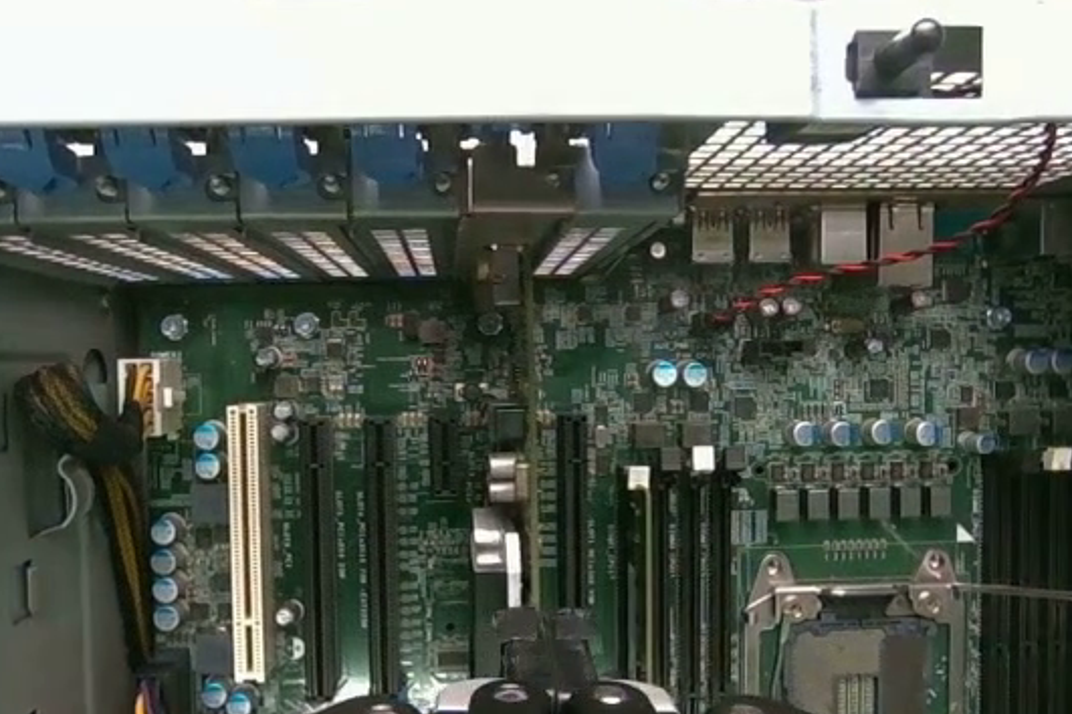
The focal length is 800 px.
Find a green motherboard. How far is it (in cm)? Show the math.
Position in the image: (752, 493)
Opposite edges: (149, 485), (982, 501)
Span in the image = sqrt((982 - 149)^2 + (501 - 485)^2) = 833 px
Physical span: about 27.5 cm
Depth = focal length * physical span / span in the image = 800 * 27.5 / 833 = 26.4 cm
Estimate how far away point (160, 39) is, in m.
0.10
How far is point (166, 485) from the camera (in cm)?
25.2
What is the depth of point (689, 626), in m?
0.26
